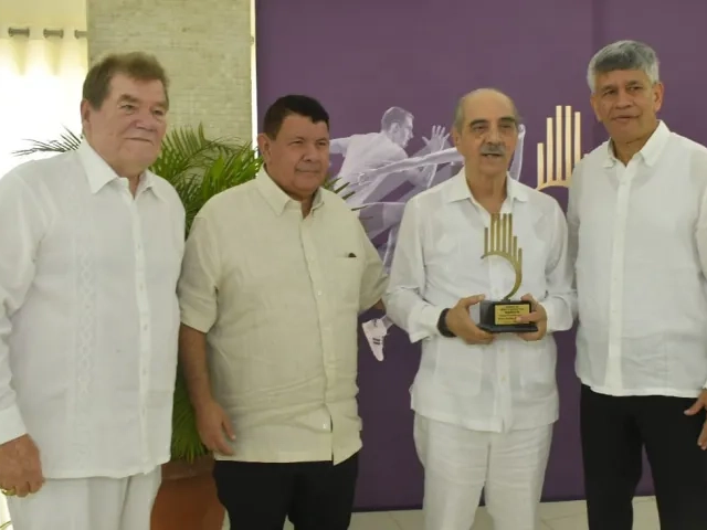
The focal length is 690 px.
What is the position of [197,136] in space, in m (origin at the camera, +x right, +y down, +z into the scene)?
(-0.69, -0.57, 3.10)

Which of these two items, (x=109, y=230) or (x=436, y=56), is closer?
(x=109, y=230)

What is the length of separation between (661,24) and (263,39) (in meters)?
2.00

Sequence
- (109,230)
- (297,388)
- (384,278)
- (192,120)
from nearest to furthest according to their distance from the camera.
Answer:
(109,230), (297,388), (384,278), (192,120)

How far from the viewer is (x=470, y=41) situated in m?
3.39

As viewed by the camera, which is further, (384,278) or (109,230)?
(384,278)

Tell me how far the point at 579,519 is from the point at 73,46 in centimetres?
463

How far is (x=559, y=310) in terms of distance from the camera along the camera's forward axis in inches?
84.0

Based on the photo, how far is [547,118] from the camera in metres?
3.44

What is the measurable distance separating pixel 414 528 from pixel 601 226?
6.23 feet

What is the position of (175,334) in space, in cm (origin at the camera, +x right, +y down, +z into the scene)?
(-44, 17, 174)

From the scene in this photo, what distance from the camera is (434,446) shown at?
2.11 meters

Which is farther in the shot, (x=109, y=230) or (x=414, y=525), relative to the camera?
(x=414, y=525)

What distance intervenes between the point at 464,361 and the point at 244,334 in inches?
26.1

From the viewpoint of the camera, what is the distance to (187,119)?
10.4ft

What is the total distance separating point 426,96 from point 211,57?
103 centimetres

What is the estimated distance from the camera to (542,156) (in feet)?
11.3

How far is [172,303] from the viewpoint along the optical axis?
1.73 metres

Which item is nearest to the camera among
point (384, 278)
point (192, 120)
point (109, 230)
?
point (109, 230)

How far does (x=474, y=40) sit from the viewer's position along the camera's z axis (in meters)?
3.39

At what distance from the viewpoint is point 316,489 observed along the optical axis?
1.97 meters

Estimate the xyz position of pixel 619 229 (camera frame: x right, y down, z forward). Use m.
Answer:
(0.79, -0.11, 2.04)

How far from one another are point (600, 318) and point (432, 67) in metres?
1.75
